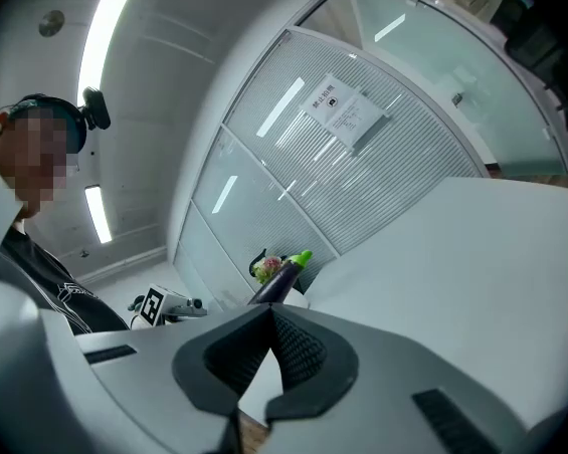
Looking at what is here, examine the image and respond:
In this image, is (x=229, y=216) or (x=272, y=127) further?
(x=229, y=216)

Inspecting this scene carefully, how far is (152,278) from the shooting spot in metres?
2.715

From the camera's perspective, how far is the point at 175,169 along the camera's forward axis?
6.682 ft

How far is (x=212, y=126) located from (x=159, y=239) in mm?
3379

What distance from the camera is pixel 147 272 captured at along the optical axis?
271.9 cm

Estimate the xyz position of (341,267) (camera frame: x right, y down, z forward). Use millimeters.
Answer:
(346, 243, 869)

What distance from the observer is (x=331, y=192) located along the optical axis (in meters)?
1.035

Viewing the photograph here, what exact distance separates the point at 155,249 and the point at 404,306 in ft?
13.618

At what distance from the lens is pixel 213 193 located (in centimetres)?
168.2

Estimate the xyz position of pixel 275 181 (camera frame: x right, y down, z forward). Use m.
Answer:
(-0.065, -0.377, 1.224)

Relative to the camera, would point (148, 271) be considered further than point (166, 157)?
Yes

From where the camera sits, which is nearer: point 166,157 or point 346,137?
point 346,137

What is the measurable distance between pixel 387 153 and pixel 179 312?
3.841 feet

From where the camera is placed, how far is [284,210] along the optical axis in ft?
4.137

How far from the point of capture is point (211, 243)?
76.67 inches

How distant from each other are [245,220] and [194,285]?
89.11 inches

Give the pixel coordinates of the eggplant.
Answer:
[281, 278]

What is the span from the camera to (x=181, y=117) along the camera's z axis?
5.558 ft
